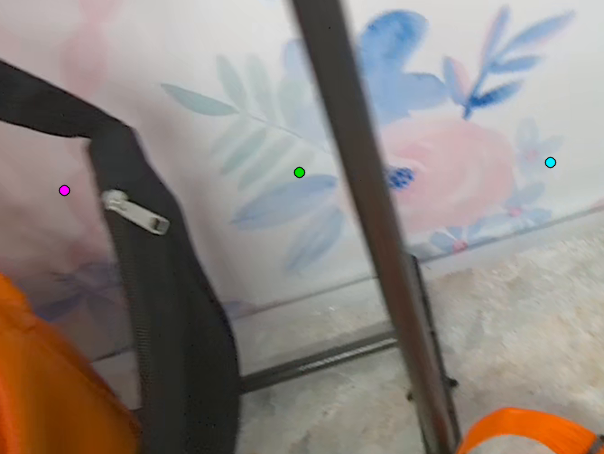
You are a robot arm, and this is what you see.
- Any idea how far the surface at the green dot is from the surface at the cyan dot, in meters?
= 0.201
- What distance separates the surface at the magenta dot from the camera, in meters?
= 0.464
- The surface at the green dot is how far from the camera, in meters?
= 0.460
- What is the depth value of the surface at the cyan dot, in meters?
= 0.464
